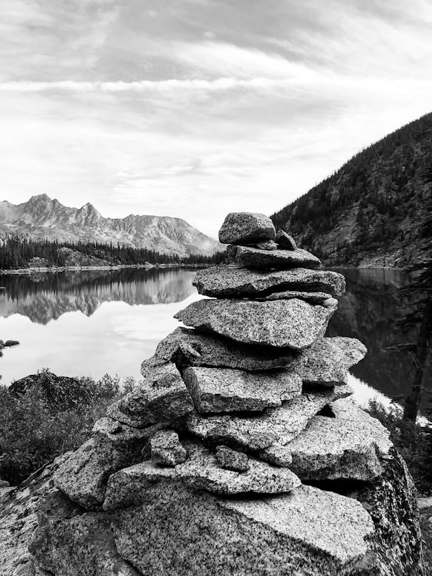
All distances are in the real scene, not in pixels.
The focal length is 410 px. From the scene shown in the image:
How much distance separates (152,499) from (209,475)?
1115 mm

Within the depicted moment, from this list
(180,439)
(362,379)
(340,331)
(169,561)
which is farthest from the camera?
(340,331)

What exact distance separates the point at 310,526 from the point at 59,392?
2112 cm

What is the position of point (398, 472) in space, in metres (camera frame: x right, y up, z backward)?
(3.88, -3.95, -9.08)

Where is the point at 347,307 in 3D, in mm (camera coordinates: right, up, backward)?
(21528, -3186, -68896)

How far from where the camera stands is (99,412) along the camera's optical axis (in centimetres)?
2067

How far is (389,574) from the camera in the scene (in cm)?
695

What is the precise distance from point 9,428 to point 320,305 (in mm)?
14875

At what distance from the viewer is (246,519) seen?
6416mm

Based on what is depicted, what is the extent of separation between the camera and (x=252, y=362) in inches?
364

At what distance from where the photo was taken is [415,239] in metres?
22.8

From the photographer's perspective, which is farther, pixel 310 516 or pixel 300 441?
pixel 300 441

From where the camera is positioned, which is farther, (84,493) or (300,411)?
(300,411)

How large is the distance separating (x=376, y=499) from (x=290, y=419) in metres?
2.18

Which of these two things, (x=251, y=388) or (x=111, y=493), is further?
(x=251, y=388)

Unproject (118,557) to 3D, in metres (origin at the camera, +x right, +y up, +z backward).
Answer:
(-1.62, -4.45, -6.87)

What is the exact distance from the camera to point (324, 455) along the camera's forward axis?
7.86 m

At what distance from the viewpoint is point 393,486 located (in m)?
8.69

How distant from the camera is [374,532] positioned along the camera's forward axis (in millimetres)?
7492

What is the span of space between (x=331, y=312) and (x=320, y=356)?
116 centimetres

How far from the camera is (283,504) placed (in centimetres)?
683

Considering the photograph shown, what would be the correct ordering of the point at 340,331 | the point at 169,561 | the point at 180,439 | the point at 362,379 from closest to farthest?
the point at 169,561, the point at 180,439, the point at 362,379, the point at 340,331

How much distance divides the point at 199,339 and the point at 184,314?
1.05 meters
